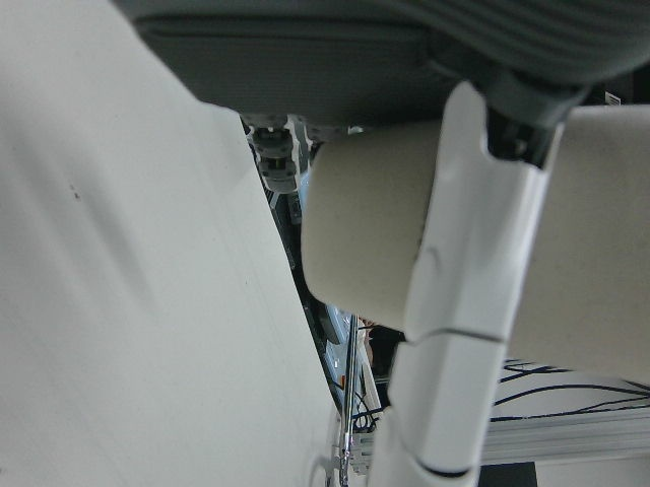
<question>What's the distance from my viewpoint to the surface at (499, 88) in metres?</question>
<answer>approx. 0.071 m</answer>
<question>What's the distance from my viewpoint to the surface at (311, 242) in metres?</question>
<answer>approx. 0.114 m</answer>
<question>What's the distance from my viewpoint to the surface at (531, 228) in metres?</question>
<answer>approx. 0.078 m</answer>
